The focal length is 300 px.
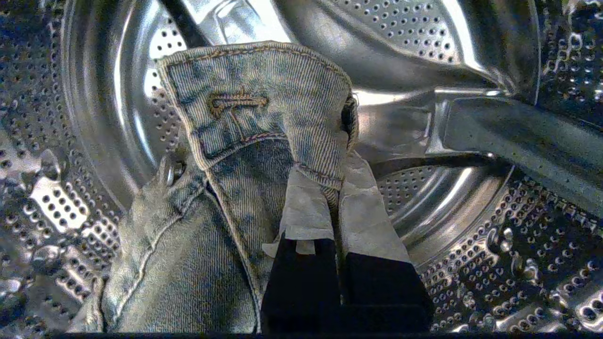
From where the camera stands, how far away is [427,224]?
469 millimetres

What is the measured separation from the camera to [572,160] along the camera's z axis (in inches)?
12.90

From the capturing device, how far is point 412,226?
485 millimetres

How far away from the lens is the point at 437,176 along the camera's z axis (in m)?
0.47

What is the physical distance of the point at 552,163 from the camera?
1.119 ft
